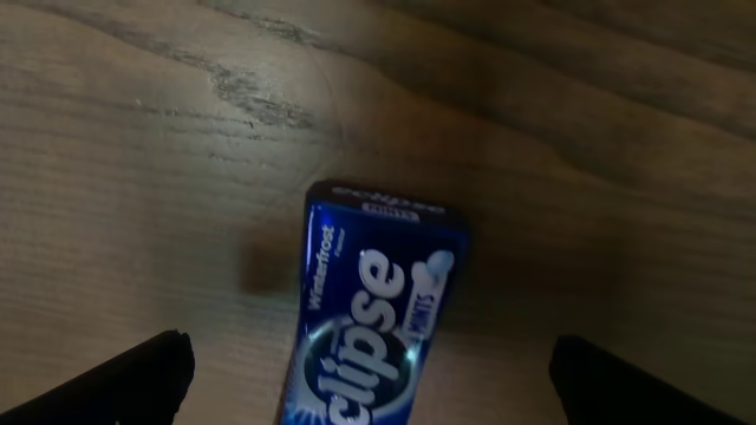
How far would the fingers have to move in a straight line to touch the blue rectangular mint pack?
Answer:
approximately 0.8 cm
